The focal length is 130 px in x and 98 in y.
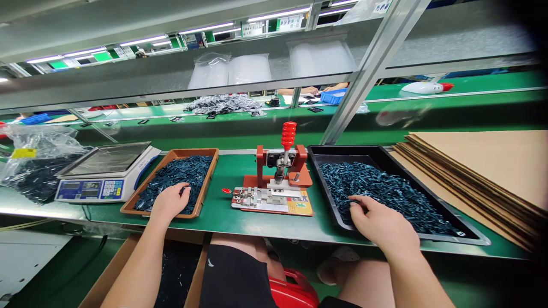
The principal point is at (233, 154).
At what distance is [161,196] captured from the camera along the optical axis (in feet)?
1.211

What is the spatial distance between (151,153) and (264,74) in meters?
0.627

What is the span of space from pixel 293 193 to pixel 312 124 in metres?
1.486

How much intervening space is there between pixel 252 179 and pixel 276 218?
0.171 m

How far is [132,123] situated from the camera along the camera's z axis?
4.077 feet

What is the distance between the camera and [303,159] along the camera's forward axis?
1.023 feet

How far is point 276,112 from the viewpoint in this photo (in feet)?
3.876

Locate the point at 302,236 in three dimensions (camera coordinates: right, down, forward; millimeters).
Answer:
(181, 284, 350)

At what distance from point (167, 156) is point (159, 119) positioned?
2.491ft

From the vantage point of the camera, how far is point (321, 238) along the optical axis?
0.344 meters

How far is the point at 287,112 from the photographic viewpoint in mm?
1110

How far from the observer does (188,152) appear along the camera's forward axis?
0.662m

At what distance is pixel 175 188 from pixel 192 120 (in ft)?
3.121

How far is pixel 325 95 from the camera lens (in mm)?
1009

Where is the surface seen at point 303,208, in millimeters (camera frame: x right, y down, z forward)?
(203, 210, 388)

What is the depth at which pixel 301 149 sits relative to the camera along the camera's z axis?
12.11 inches

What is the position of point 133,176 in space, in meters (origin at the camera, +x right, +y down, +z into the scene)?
(-0.400, 0.115, 0.533)
